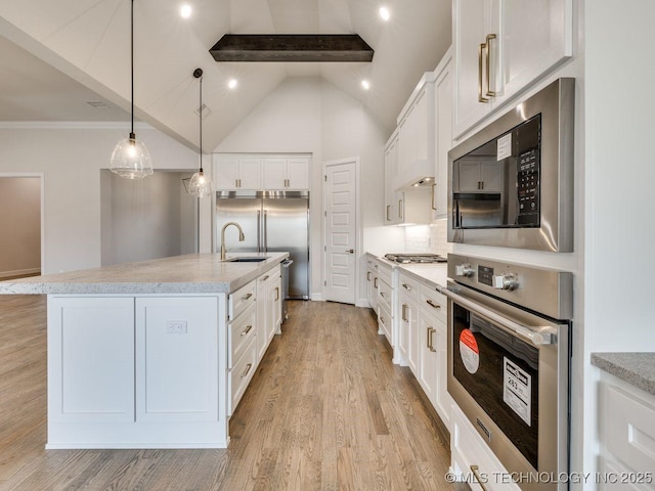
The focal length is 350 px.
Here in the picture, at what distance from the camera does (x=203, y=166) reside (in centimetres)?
598

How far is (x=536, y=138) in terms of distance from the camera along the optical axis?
90cm

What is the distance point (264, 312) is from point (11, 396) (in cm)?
181

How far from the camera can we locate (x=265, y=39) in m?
4.38

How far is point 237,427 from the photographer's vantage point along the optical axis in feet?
6.72

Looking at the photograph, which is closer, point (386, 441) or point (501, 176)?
point (501, 176)

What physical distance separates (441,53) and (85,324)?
349 cm

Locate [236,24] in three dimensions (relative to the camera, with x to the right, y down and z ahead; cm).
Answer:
(-106, -260, 411)

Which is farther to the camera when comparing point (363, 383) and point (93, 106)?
point (93, 106)

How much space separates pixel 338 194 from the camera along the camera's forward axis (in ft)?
19.1

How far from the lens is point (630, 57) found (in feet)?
2.53

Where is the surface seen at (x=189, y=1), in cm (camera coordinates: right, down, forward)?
(-129, -228, 327)

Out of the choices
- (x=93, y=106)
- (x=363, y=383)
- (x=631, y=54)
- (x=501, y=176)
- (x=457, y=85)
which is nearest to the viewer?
(x=631, y=54)

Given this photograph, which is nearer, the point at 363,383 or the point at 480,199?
the point at 480,199

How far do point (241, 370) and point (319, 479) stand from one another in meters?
0.82

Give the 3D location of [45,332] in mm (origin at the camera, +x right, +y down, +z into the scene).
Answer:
(-3200, 993, 3975)

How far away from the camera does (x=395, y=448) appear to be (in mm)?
1836

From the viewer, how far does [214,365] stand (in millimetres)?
1835

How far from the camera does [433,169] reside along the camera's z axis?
2756mm

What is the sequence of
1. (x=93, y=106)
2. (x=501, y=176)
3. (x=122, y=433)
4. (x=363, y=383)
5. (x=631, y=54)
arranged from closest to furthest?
(x=631, y=54) → (x=501, y=176) → (x=122, y=433) → (x=363, y=383) → (x=93, y=106)

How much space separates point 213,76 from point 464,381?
452cm

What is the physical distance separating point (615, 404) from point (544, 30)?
2.96ft

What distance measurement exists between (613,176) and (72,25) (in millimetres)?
3323
